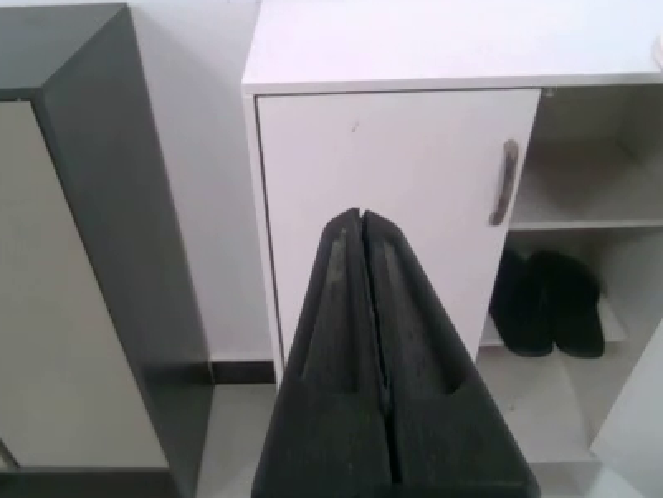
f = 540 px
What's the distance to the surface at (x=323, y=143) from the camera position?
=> That's 22 inches.
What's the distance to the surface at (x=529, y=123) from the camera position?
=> That's 21 inches.
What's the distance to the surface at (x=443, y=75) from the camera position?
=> That's 20 inches.
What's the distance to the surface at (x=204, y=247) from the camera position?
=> That's 41 inches.
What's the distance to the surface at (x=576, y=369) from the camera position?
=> That's 40 inches.
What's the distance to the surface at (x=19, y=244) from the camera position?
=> That's 24 inches.
